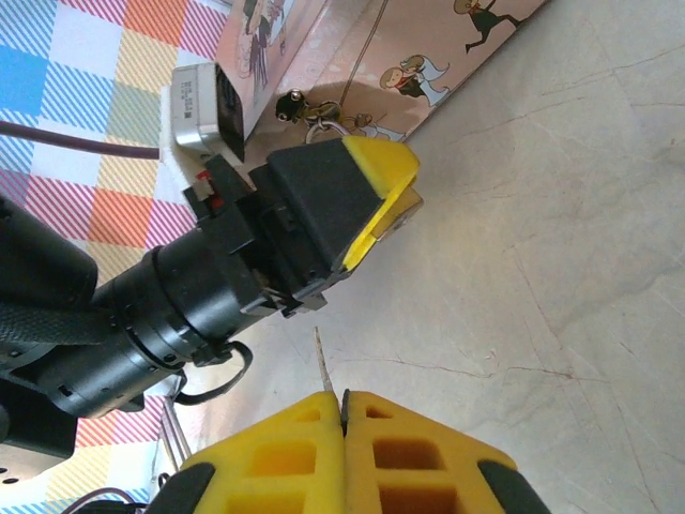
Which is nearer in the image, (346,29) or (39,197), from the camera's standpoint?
(346,29)

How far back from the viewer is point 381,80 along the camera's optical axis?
20.6cm

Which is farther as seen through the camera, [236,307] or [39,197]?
[39,197]

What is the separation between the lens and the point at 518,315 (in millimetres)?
179

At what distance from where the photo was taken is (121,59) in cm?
68.0

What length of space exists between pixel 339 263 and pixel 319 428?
11.2 cm

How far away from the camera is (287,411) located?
8.1 centimetres

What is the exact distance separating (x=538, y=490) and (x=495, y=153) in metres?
0.146

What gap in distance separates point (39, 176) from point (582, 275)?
0.746m

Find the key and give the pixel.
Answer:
[323, 364]

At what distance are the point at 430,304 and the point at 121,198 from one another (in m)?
0.643

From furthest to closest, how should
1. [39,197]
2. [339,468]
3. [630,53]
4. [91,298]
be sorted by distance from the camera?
[39,197], [91,298], [630,53], [339,468]

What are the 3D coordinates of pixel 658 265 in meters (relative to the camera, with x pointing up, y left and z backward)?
(-0.002, -0.106, -0.138)

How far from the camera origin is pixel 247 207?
0.176 metres

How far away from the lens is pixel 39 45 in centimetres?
62.4

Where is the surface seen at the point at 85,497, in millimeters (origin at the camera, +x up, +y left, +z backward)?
(-393, 415, -685)

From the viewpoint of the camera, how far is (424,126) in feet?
0.817

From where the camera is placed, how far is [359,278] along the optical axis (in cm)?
28.5
